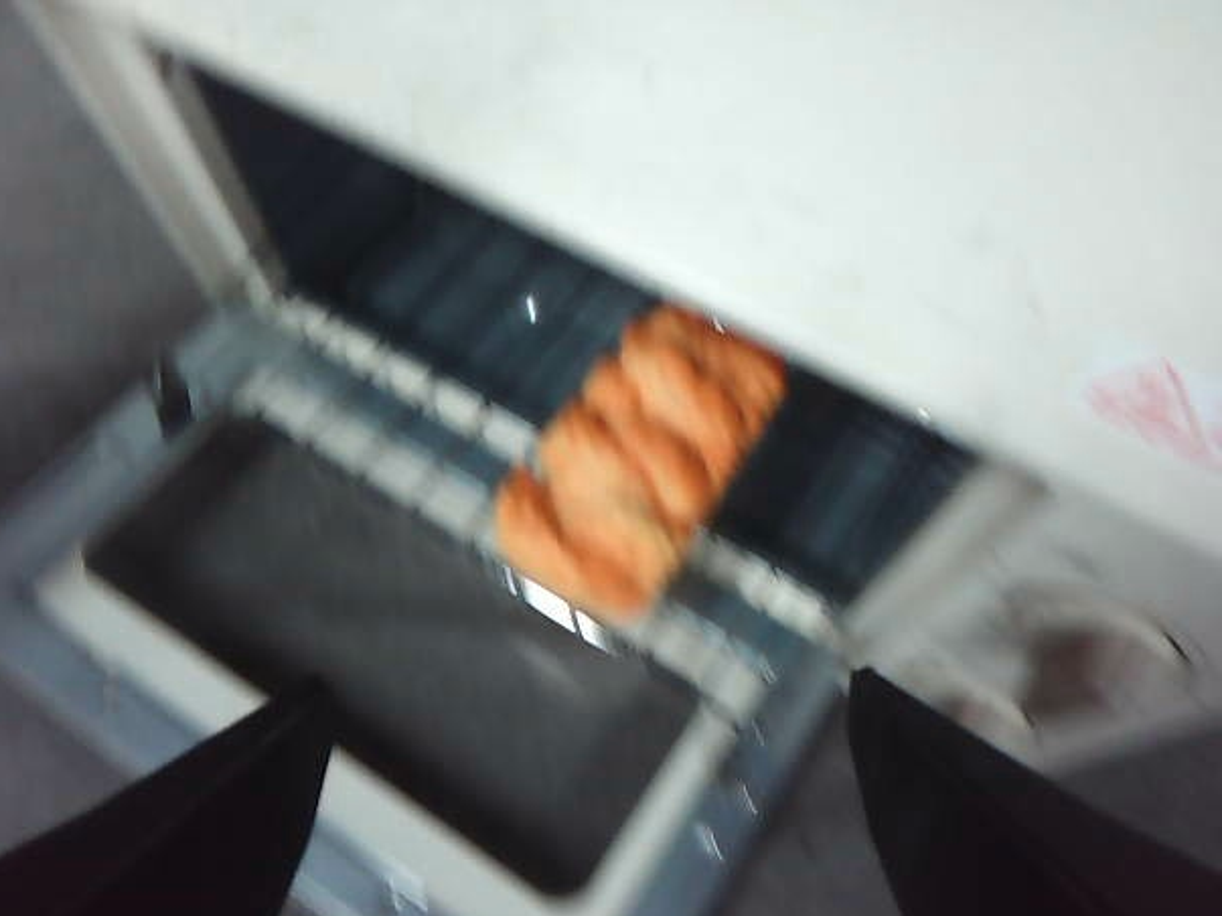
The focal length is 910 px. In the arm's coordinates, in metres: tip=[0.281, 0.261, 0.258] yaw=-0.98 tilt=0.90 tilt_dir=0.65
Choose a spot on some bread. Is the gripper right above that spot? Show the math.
Bread: at (637, 463)
Going straight down, the gripper lands at: (626, 889)
Offset right in the picture ≈ 0.007 m
Offset up in the picture ≈ 0.101 m
Picture right, in the arm's axes = (cos(yaw), sin(yaw)) = (cos(-0.98), sin(-0.98)) = (0.557, -0.830)
Picture up, in the arm's axes = (-sin(yaw), cos(yaw)) = (0.830, 0.557)
Move = offset right × picture right + offset up × picture up = 0.007 × (0.557, -0.830) + 0.101 × (0.830, 0.557) = (0.088, 0.050) m
Target = tip + move = (0.281, 0.261) + (0.088, 0.050) = (0.369, 0.311) m
Distance to move = √(0.088² + 0.050²) = 0.101 m
Lined up (within 0.02 m)? 0.101 ≥ 0.02, so no
